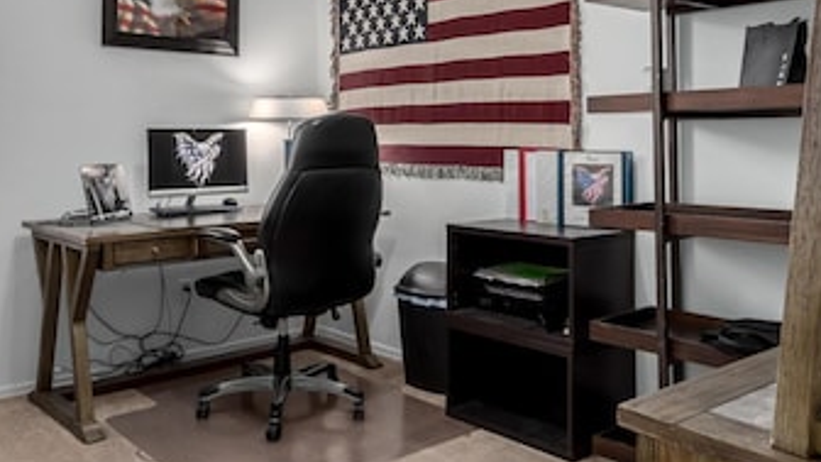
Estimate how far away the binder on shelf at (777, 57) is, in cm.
238.1
